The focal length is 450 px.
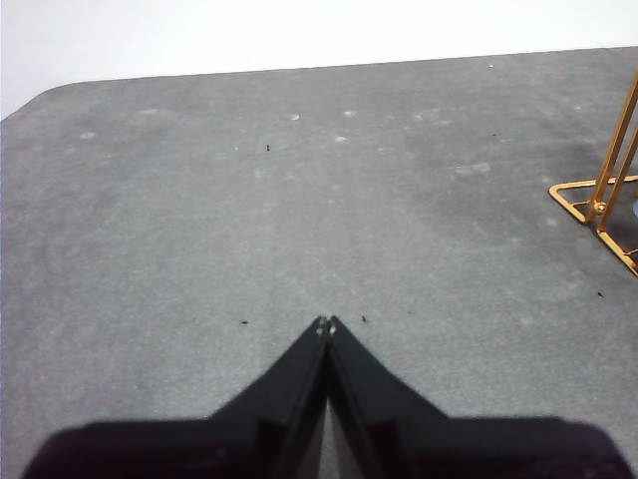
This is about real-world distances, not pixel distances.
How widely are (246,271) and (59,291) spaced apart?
12.3cm

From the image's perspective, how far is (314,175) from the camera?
0.417m

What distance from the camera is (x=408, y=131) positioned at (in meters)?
0.484

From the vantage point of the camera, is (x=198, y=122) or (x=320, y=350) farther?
(x=198, y=122)

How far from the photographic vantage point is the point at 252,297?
0.951 feet

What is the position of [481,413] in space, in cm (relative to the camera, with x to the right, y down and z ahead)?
(7.5, 8.3, 21.9)

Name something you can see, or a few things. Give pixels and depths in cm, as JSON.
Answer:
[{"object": "cup rack", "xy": [599, 194], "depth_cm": 33.7}]

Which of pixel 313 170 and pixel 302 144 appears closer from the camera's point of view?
pixel 313 170

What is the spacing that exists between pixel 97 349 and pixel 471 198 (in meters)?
0.292

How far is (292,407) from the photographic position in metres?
0.082

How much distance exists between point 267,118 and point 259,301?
305mm

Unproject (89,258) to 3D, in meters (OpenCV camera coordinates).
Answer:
(-0.171, 0.014, 0.329)

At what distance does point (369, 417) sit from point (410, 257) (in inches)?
9.56

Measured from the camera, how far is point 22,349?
0.864 ft

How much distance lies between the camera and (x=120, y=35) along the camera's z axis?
2.128 ft

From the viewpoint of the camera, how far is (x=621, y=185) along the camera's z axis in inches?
12.13

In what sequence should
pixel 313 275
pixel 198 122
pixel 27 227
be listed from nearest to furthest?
pixel 313 275 → pixel 27 227 → pixel 198 122

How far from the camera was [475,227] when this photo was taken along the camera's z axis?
0.341m
